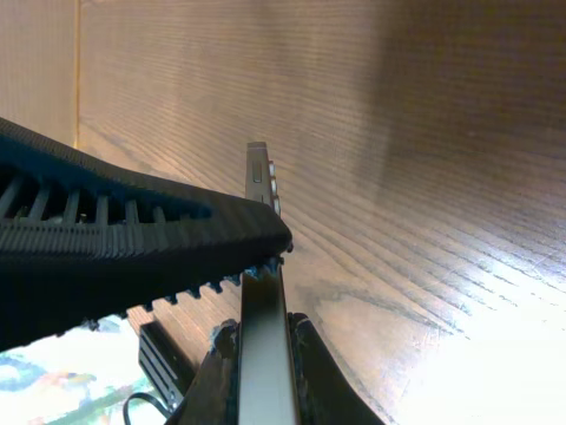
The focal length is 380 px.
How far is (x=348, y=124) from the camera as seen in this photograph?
233mm

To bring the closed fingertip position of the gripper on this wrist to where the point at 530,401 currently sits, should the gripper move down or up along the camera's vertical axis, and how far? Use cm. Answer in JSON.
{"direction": "down", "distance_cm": 4.9}

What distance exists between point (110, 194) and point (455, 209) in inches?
6.59

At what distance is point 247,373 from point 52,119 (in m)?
0.703

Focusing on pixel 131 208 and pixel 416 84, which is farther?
pixel 416 84

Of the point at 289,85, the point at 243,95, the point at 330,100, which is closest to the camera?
the point at 330,100

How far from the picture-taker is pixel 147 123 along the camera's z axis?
44.0cm

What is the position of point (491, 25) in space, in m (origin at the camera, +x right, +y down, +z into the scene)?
(0.090, -0.082, 0.172)

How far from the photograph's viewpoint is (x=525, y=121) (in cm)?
16.7

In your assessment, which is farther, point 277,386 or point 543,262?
point 543,262

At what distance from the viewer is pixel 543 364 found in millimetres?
172

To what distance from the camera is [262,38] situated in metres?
0.281

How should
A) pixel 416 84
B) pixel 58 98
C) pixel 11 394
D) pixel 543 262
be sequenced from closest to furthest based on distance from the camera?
pixel 543 262
pixel 416 84
pixel 58 98
pixel 11 394

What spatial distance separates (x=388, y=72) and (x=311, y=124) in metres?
0.061

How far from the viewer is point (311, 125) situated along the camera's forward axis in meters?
0.254

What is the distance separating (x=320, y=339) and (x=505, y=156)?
136 mm

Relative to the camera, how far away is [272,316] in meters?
0.083

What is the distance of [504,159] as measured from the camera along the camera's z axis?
0.174 metres

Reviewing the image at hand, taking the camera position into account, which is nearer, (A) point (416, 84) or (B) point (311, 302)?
(A) point (416, 84)

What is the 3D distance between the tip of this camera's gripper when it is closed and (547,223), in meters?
0.139

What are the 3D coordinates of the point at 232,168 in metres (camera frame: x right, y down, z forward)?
(-0.043, -0.038, 0.324)

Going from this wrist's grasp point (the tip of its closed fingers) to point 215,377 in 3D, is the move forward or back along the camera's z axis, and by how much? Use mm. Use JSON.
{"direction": "back", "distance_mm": 21}

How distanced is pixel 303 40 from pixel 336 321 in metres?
0.186

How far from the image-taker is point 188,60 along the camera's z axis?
1.179 ft

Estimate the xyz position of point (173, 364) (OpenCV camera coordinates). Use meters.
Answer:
(-0.124, 0.172, 0.426)

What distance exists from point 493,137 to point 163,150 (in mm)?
331

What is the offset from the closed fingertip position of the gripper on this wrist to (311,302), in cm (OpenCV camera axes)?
(2.7, 2.9, 17.6)
